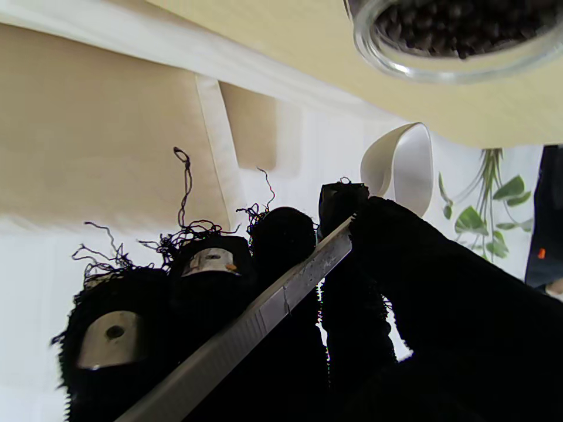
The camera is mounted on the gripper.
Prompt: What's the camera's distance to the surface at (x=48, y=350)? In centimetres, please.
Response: 31.8

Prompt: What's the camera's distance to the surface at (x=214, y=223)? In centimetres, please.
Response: 42.0

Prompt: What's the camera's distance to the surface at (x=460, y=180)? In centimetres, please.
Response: 84.7

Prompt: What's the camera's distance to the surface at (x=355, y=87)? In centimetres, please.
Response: 54.0

